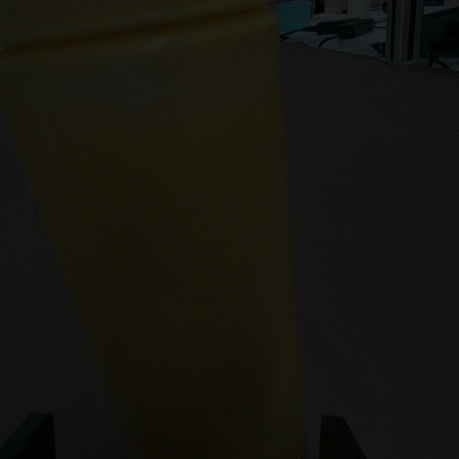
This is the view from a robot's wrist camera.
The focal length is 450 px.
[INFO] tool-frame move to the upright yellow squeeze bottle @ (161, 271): Left: 0.3 centimeters, up: 6.5 centimeters, back: 5.9 centimeters.
